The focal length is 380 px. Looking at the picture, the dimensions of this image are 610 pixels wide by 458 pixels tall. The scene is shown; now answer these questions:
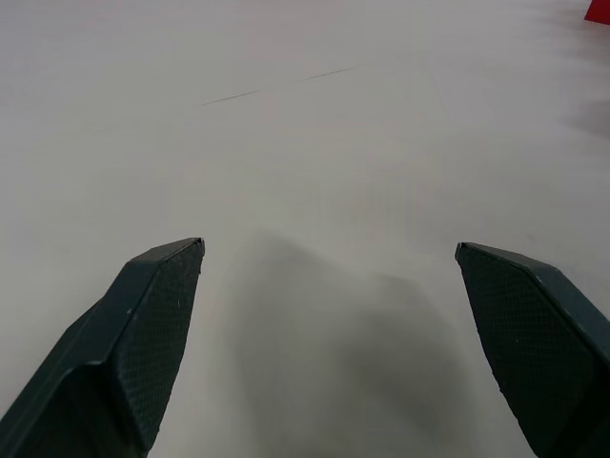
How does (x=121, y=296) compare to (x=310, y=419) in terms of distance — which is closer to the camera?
(x=121, y=296)

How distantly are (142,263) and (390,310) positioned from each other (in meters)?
0.07

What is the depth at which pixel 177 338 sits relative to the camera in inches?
3.09

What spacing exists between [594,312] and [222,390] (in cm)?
8.2

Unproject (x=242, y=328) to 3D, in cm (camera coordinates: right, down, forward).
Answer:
(-1.8, 2.8, 10.8)

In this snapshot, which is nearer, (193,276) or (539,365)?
(539,365)

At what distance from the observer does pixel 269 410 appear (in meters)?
0.09

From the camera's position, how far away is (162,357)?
7.0 cm

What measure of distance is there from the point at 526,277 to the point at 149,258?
74 millimetres

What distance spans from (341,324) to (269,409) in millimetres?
30

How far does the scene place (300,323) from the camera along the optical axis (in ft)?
0.36

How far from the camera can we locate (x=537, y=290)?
0.222 feet

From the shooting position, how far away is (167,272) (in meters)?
0.07

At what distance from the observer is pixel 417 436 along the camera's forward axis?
0.277 ft

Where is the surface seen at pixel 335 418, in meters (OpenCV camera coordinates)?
(0.007, 0.046, 0.090)

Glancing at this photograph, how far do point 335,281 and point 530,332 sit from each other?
6.0 centimetres

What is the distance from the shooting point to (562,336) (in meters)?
0.06

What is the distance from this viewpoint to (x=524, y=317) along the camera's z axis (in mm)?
71

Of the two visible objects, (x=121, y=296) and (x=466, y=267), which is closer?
(x=121, y=296)

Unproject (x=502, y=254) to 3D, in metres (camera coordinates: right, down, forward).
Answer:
(0.045, 0.005, 0.085)

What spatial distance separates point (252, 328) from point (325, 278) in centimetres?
2.8
